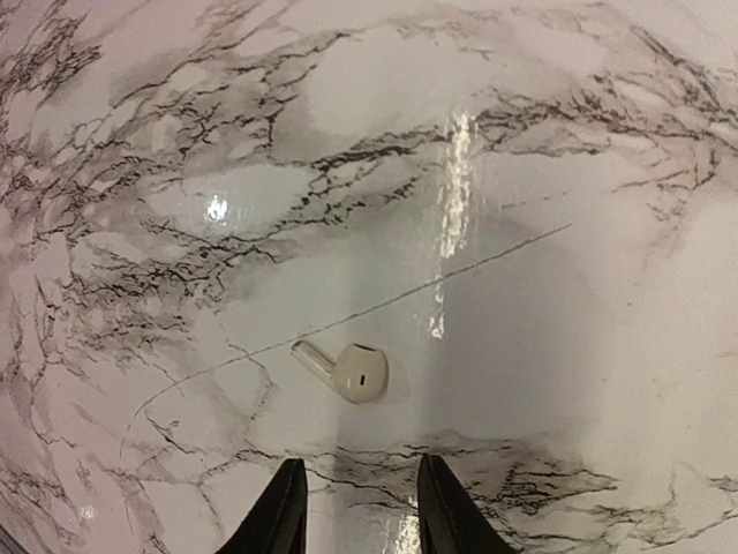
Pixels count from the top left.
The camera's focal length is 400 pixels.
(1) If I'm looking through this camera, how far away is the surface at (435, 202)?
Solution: 4.6in from the camera.
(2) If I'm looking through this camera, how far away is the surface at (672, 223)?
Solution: 3.8in from the camera.
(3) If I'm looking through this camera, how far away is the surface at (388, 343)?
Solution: 4.8in from the camera.
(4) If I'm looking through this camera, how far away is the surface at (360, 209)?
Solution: 4.9in from the camera.
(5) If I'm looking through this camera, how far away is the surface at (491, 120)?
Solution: 4.5in from the camera.
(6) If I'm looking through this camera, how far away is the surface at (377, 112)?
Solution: 4.9in from the camera.
